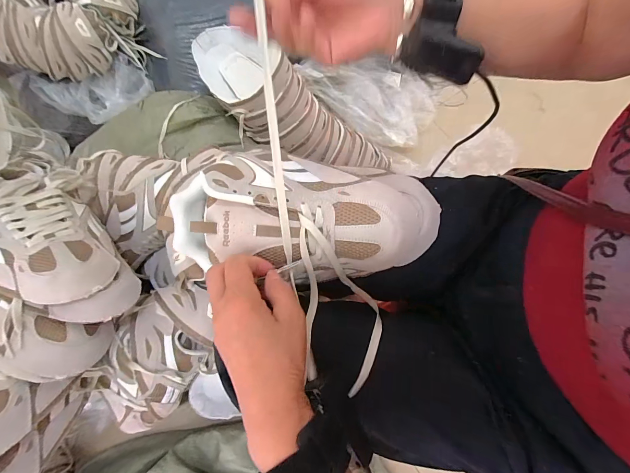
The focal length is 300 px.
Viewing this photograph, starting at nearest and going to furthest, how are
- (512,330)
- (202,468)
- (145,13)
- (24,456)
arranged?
(512,330)
(24,456)
(202,468)
(145,13)

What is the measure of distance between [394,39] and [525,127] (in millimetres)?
767

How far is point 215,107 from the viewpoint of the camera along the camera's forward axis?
62.3cm

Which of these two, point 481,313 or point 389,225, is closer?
point 389,225

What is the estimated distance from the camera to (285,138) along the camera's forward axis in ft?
2.003

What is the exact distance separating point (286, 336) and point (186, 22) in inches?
34.38

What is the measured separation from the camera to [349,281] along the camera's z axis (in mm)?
344

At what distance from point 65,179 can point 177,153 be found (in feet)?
0.773

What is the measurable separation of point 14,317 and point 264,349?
329 millimetres

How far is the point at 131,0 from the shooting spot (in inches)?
30.09

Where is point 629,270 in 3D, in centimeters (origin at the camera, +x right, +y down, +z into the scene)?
(17.2, 1.8, 16.3)

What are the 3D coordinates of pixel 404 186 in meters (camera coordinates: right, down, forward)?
(0.096, -0.053, 0.317)

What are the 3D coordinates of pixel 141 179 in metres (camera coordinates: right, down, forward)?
(-0.268, -0.087, 0.459)

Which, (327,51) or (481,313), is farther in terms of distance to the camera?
(481,313)

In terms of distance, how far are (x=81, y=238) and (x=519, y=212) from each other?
20.78 inches

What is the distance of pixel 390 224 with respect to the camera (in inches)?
10.95

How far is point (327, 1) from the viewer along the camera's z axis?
0.857 ft

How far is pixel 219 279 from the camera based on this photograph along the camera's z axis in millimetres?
258

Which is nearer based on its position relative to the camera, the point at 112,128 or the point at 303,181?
the point at 303,181

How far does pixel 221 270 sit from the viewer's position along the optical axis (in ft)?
0.863

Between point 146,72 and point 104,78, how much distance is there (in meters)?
0.103

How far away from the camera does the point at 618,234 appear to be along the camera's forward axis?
0.589 ft

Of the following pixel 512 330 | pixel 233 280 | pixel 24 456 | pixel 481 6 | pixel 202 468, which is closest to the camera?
pixel 233 280
